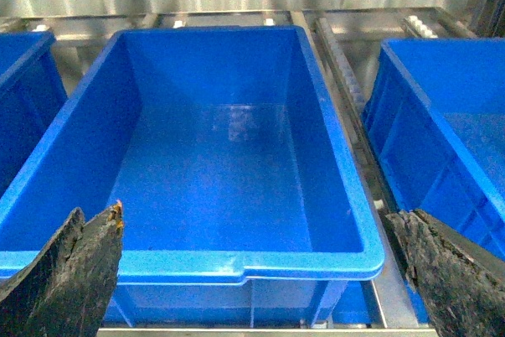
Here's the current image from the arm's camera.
Input: How far is the box at pixel (220, 260) from the end effector fingertips? Give it in inches.
Output: 7 inches
